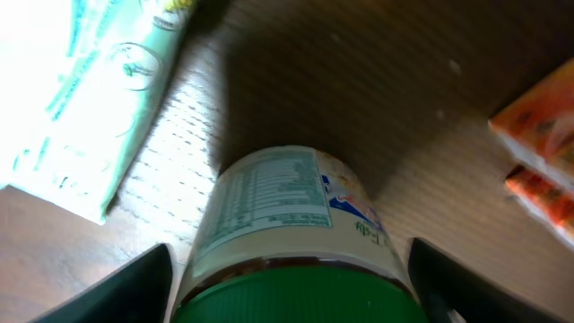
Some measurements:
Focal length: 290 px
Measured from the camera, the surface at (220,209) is 91 millimeters away.
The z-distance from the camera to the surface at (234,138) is 113 millimeters.
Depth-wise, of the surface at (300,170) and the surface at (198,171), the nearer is the surface at (300,170).
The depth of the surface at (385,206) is 131 millimeters.
